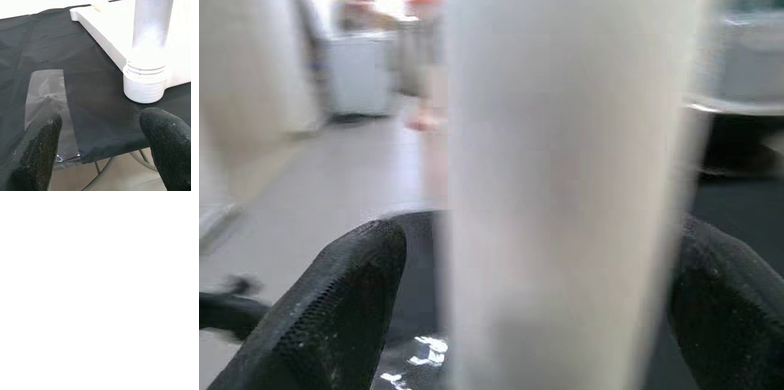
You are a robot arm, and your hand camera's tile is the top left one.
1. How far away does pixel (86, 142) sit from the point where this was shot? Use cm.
18.7 centimeters
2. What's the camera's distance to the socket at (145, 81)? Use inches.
7.8 inches
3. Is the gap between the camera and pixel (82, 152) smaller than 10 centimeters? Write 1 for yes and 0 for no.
0
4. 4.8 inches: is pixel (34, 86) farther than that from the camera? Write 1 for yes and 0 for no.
1
